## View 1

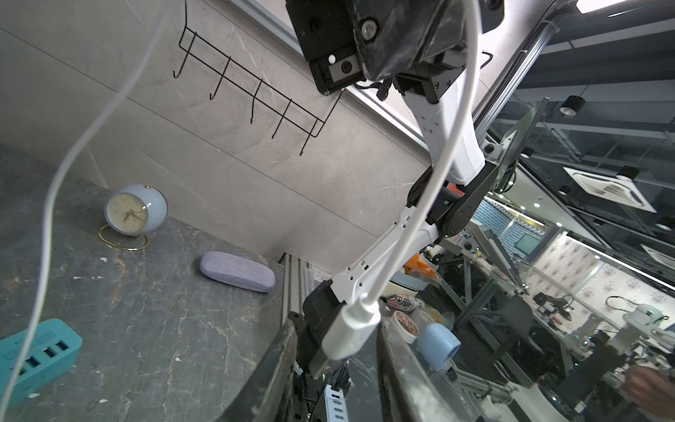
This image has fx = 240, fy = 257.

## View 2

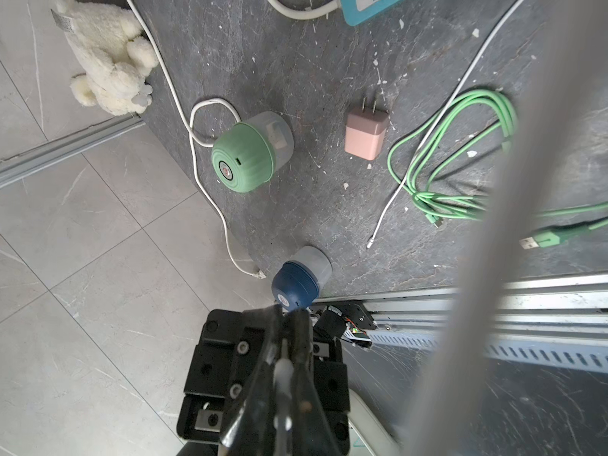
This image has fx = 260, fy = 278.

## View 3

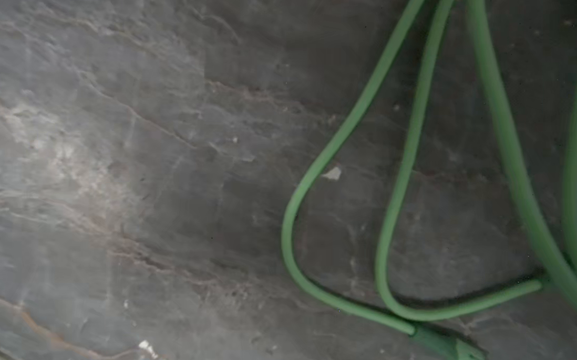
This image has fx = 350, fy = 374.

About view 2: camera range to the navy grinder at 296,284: 482 mm.
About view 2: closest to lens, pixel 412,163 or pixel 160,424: Pixel 412,163.
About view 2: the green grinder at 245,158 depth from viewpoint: 335 mm.
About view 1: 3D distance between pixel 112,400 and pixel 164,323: 103 mm.
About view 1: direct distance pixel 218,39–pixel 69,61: 314 mm.
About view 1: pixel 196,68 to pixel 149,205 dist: 316 mm.
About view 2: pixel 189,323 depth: 732 mm.
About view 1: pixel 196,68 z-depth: 543 mm.
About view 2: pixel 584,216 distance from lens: 246 mm.
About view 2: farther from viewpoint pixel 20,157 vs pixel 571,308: Pixel 20,157.
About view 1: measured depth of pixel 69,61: 504 mm.
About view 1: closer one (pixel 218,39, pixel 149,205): Pixel 149,205.
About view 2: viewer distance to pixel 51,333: 573 mm.
